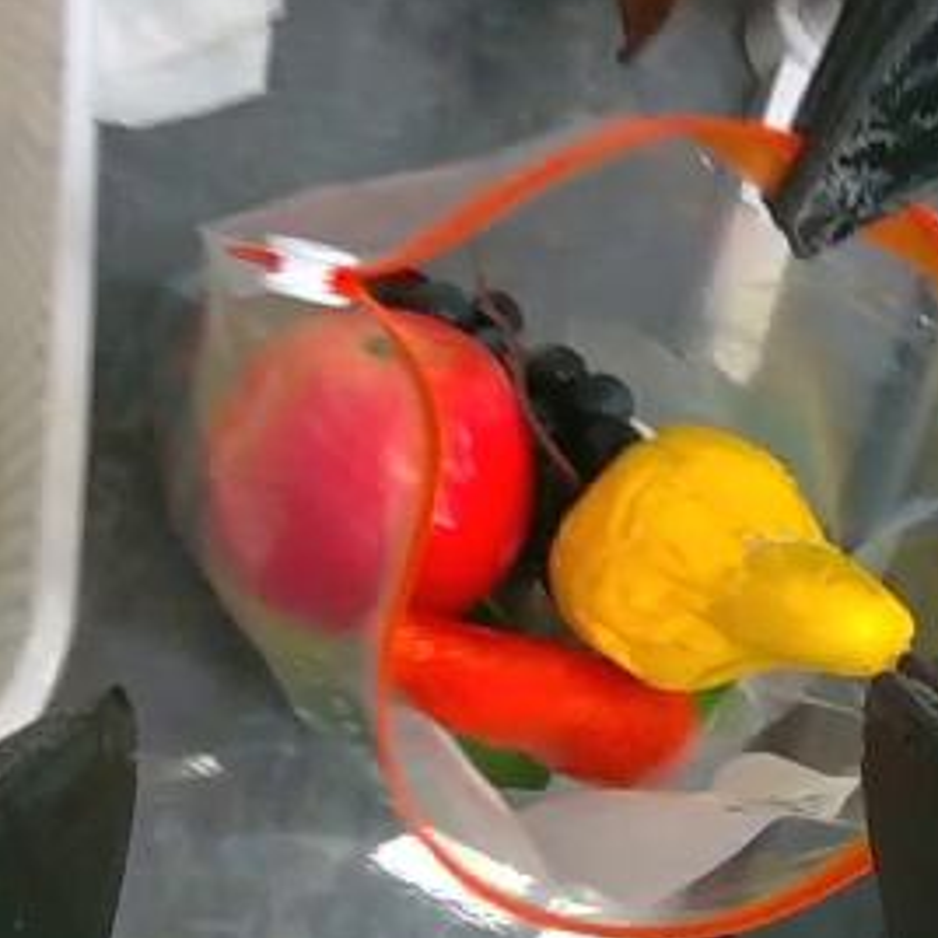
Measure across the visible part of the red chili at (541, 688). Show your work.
Physical size ≈ 2.5 cm
Edges: (518, 750), (558, 645)
Size in the image = sqrt((558 - 518)^2 + (750 - 645)^2) = 112 px
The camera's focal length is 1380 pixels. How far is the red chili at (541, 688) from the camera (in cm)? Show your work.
Distance from the camera = focal length * physical size / size in the image = 1380 * 2.5 / 112 = 30.8 cm
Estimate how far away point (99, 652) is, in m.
0.432
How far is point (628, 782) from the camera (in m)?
0.318
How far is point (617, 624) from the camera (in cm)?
31.4
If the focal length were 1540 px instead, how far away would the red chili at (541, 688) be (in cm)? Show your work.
Distance from the camera = focal length * physical size / size in the image = 1540 * 2.5 / 112 = 34.4 cm
